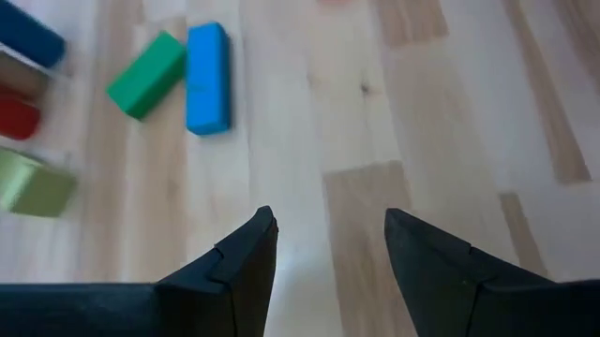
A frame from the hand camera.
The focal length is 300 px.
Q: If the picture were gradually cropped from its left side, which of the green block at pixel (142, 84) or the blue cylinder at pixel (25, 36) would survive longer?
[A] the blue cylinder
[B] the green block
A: B
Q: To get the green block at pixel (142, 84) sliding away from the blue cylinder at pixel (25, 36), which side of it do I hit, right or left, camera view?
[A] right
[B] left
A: B
